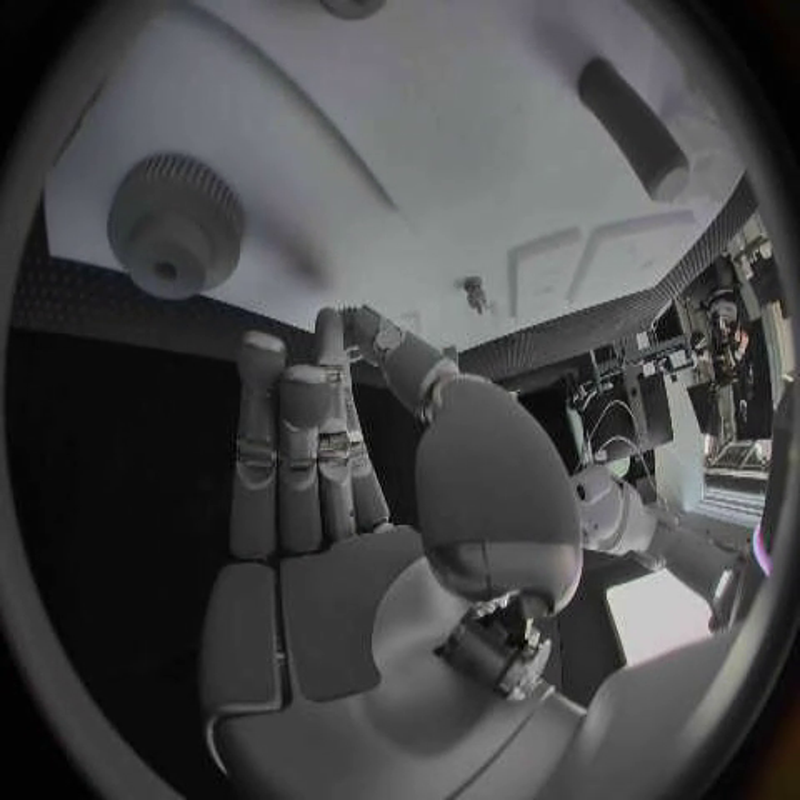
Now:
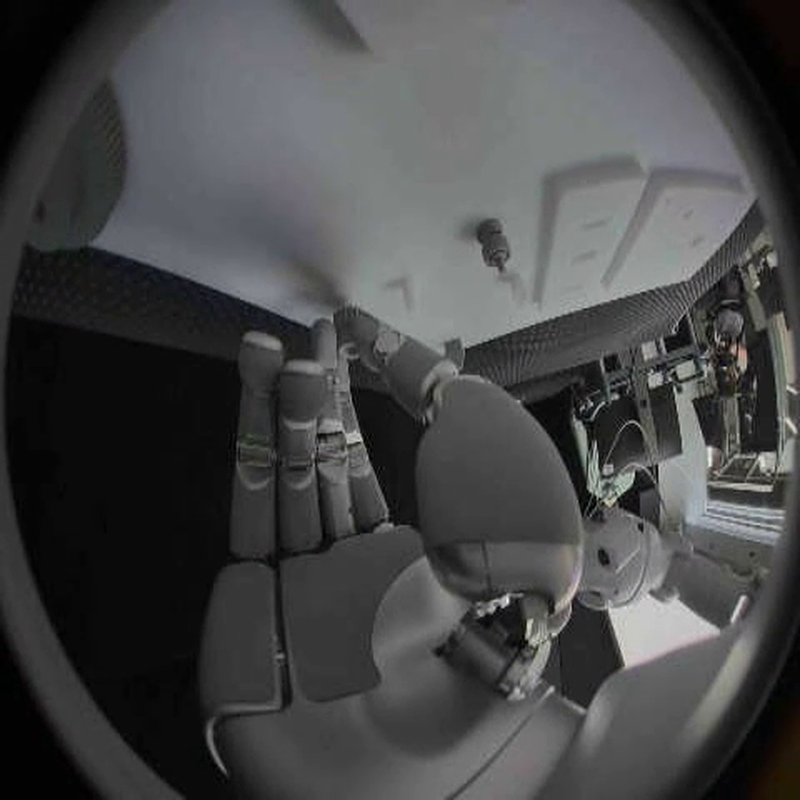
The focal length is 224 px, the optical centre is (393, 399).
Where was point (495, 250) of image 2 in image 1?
[476, 299]
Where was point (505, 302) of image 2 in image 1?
[488, 320]
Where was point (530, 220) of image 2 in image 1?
[501, 274]
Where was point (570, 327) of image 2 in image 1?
[549, 331]
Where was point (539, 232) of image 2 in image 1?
[508, 279]
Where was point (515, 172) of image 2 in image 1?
[488, 252]
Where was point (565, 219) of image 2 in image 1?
[524, 273]
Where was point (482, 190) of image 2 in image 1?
[466, 264]
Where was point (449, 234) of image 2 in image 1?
[445, 287]
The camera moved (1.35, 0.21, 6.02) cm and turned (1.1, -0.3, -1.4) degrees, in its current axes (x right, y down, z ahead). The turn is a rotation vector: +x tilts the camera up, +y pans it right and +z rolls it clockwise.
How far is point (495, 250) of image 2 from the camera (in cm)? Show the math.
Match in image 1: (476, 299)
Lens distortion: too large to triangulate
Depth ≈ 8.8 cm
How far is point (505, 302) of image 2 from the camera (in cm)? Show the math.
Match in image 1: (488, 320)
Lens distortion: too large to triangulate
Depth ≈ 16.2 cm
